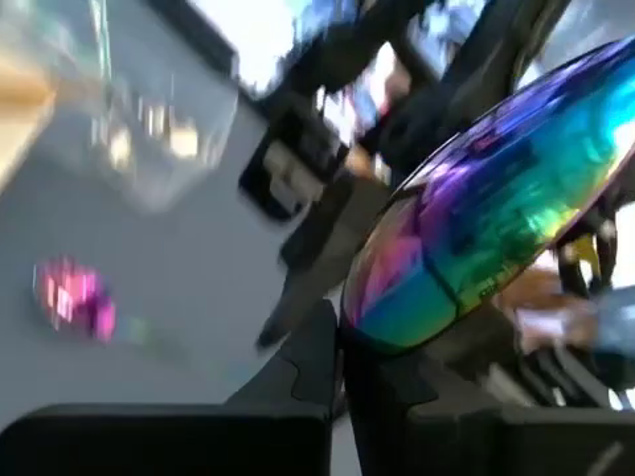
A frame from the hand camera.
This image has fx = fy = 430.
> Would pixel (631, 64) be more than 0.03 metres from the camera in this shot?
yes
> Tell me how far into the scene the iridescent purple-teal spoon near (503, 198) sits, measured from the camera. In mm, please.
71
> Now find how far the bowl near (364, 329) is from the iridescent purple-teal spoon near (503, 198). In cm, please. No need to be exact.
3
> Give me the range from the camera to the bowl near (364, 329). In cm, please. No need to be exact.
8
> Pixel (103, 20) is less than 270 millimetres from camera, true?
no
